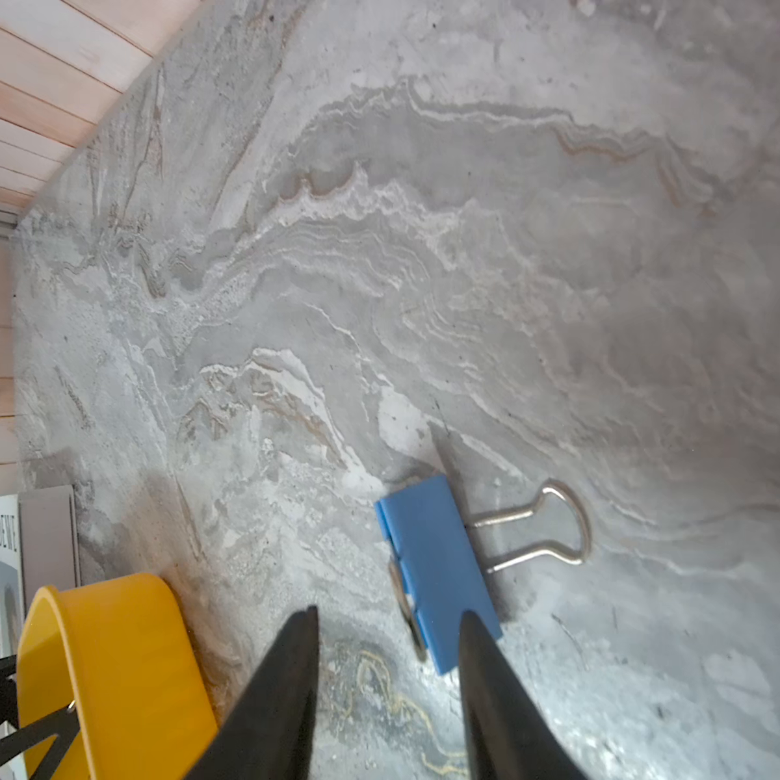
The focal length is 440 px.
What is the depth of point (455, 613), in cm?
13.2
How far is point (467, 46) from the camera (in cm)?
14.4
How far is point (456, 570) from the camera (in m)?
0.136
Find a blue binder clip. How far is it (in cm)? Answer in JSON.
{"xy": [435, 572], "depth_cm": 13.4}
